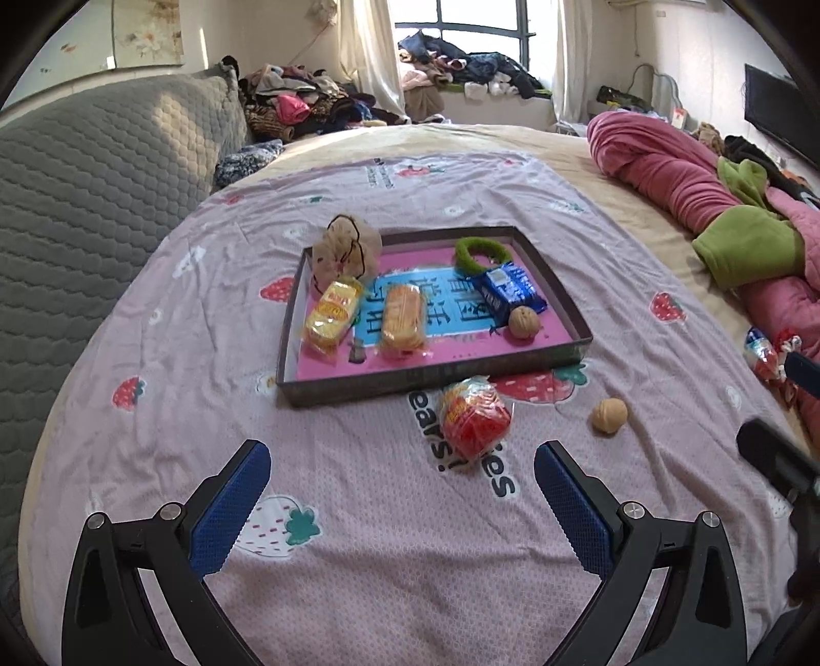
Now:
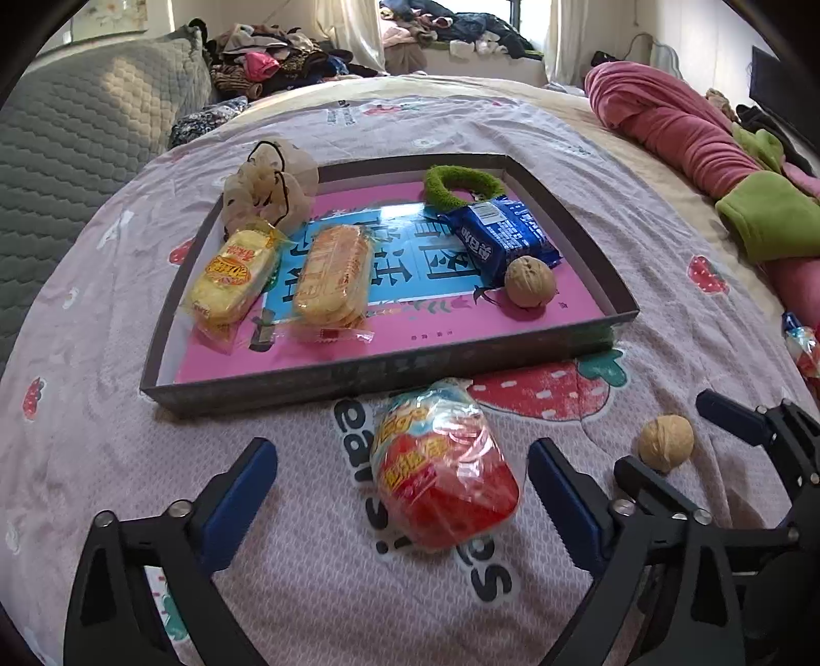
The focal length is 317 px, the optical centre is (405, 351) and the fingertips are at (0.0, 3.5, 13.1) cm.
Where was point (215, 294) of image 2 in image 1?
[325, 326]
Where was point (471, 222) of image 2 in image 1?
[487, 284]
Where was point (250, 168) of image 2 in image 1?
[331, 234]
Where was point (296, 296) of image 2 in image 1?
[384, 330]
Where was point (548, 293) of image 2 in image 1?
[534, 330]
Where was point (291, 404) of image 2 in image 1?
[380, 395]
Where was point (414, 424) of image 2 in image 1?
[462, 392]
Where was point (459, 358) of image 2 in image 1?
[481, 368]
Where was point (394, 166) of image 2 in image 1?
[433, 235]
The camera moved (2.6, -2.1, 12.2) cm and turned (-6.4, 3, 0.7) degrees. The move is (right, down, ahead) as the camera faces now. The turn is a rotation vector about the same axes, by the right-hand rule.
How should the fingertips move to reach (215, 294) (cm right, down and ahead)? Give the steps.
Match in image 1: (325, 326)
Lens distortion: too large to triangulate
Depth by eye ≈ 17.5 cm
Right of the camera ≈ -12.2 cm
Down from the camera ≈ -3.6 cm
Offset = (right, down, depth) − fingertips = (-12.2, -3.6, 17.5) − (0.0, 3.5, 13.1) = (-12.2, -7.1, 4.4) cm
If I closed now, would that point be between the fingertips? no
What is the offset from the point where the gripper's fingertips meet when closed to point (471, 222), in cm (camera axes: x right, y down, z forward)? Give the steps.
Match in image 1: (487, 284)
Lens distortion: too large to triangulate
Depth by eye ≈ 20.3 cm
Right of the camera ≈ 4.6 cm
Down from the camera ≈ -8.9 cm
Offset = (right, down, depth) − fingertips = (4.6, -8.9, 20.3) − (0.0, 3.5, 13.1) = (4.6, -12.4, 7.2) cm
If I closed now, would that point be between the fingertips? no
